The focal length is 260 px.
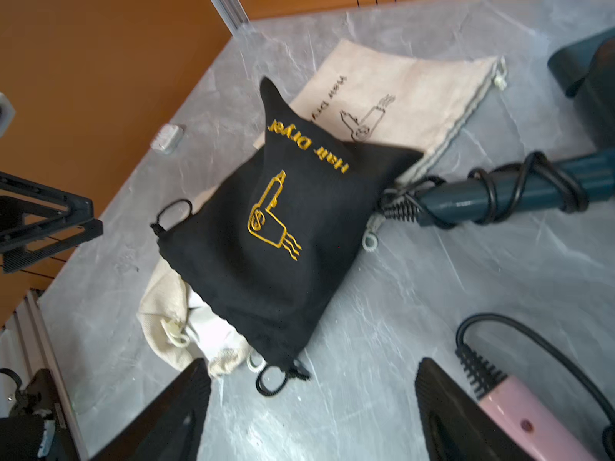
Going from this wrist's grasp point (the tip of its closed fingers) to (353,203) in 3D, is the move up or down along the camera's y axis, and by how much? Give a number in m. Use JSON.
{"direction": "up", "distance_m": 0.071}

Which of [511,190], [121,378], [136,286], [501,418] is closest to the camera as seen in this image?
[501,418]

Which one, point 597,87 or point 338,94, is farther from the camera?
point 338,94

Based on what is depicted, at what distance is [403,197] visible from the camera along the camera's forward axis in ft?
0.727

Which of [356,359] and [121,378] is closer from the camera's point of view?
[356,359]

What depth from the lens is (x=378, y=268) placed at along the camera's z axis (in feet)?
0.818

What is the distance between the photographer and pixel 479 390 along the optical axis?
0.559 ft

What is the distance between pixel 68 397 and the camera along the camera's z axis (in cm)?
36.3

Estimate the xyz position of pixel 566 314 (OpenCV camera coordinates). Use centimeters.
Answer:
(18.3, 5.5, 18.1)

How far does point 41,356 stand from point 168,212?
294 millimetres

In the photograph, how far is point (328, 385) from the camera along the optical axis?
0.753ft

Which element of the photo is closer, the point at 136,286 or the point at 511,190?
the point at 511,190

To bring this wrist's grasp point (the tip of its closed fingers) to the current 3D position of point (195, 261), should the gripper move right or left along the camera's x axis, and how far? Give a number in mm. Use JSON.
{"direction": "left", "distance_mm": 105}

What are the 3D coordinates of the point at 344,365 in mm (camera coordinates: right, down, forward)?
(33, 111, 230)

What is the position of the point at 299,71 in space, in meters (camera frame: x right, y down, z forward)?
(-0.013, -0.252, 0.433)

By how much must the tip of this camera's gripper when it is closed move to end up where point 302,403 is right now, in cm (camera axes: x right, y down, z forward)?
(-0.6, 9.4, 13.7)

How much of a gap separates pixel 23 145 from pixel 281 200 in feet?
1.770

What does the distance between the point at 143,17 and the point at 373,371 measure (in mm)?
712

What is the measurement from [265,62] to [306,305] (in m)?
0.463

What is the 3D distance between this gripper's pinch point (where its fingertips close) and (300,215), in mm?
138

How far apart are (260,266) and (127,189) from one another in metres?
0.446

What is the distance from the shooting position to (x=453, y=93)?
27.1cm

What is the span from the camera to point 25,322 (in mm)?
490

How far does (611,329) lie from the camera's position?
0.169 meters

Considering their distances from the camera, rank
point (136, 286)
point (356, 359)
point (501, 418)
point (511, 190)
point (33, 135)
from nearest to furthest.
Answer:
point (501, 418)
point (511, 190)
point (356, 359)
point (136, 286)
point (33, 135)

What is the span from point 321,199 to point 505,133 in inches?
7.71

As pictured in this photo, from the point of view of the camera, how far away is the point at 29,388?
15.39 inches
